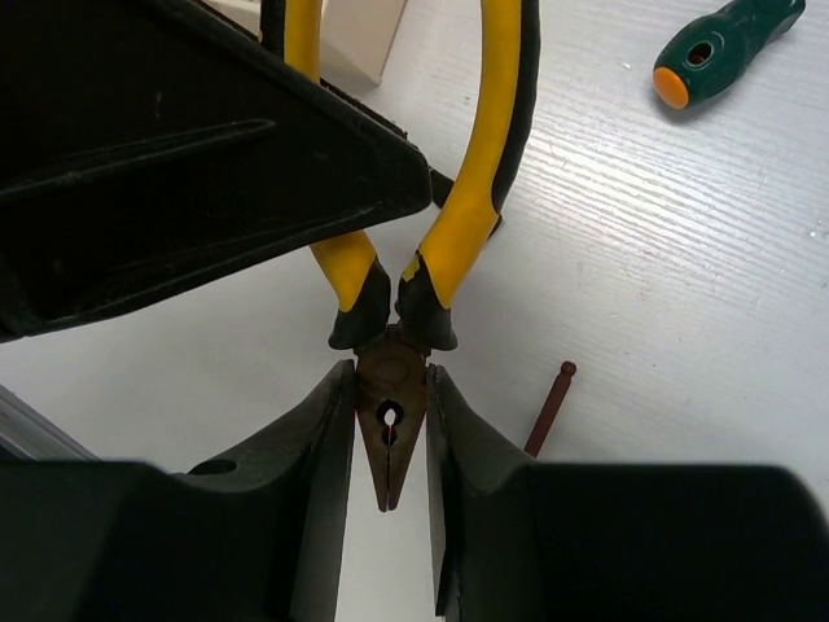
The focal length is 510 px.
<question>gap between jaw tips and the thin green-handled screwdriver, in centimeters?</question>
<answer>About 19.7 cm.</answer>
